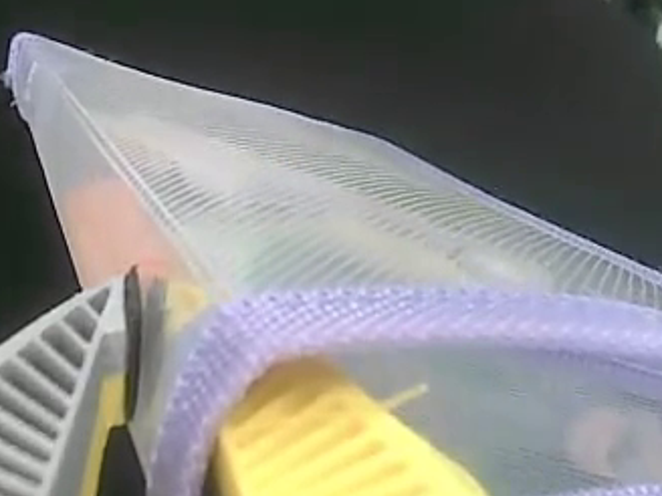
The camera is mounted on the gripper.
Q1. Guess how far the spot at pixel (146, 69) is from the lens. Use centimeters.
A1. 35.9 centimeters

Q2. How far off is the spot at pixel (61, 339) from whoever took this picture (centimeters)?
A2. 11.6 centimeters

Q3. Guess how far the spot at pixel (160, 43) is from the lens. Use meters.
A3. 0.363 meters

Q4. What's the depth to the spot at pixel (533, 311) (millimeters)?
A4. 126 millimeters

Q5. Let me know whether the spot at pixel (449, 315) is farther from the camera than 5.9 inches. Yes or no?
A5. no

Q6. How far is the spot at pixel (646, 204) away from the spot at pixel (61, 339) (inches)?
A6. 16.3 inches

